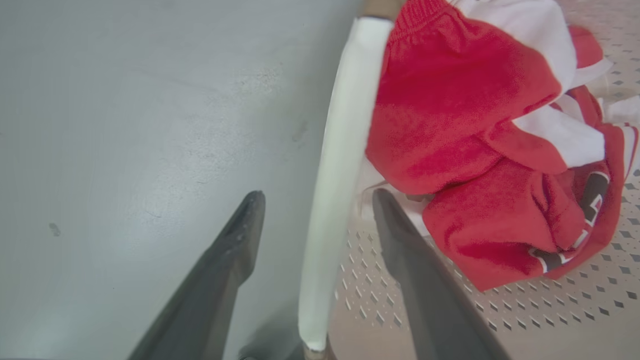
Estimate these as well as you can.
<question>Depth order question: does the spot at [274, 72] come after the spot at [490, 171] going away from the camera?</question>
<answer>yep</answer>
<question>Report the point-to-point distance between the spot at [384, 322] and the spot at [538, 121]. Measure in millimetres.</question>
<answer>~170 millimetres</answer>
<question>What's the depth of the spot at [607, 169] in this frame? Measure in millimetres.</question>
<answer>~205 millimetres</answer>
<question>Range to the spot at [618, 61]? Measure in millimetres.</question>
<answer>~181 millimetres</answer>
